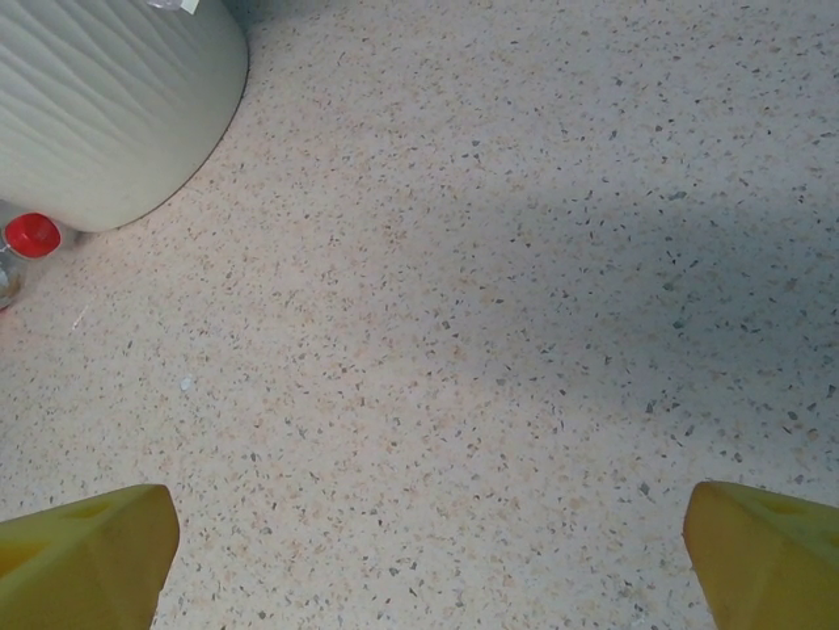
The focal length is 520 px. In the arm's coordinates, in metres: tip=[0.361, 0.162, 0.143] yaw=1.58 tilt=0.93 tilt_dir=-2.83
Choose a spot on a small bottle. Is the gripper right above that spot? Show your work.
Small bottle: at (30, 236)
Where the gripper would land: (548, 527)
Gap right in the image ≈ -0.335 m
Gap up in the image ≈ 0.195 m
Image right, in the arm's axes = (cos(yaw), sin(yaw)) = (cos(1.58), sin(1.58)) = (-0.009, 1.000)
Image up, in the arm's axes = (-sin(yaw), cos(yaw)) = (-1.000, -0.009)
Move = gap right × image right + gap up × image up = -0.335 × (-0.009, 1.000) + 0.195 × (-1.000, -0.009) = (-0.192, -0.337) m
Target = tip + move = (0.361, 0.162) + (-0.192, -0.337) = (0.169, -0.175) m
Distance to move = √((-0.192)² + (-0.337)²) = 0.388 m
Lined up (within 0.02 m)? 0.388 ≥ 0.02, so no
